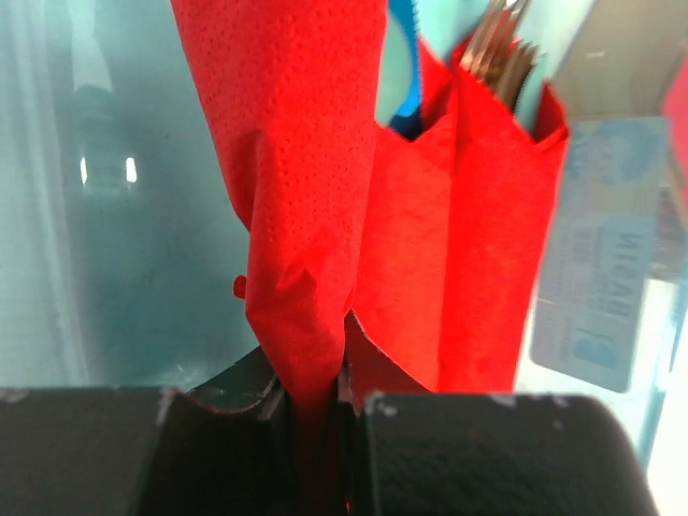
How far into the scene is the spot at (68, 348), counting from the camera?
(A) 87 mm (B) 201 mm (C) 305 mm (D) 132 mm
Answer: D
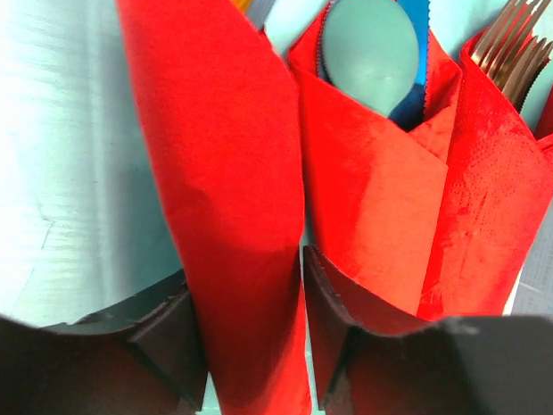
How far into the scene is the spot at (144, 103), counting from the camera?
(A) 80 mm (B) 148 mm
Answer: A
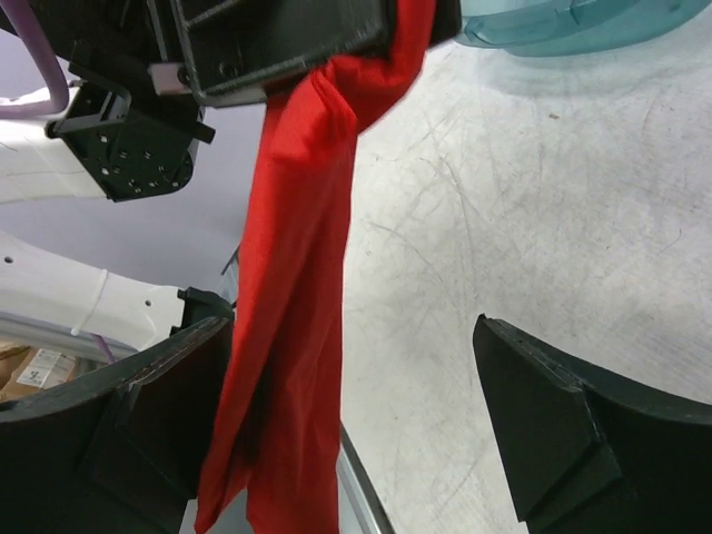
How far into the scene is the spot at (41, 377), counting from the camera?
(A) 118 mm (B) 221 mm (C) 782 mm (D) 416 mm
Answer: C
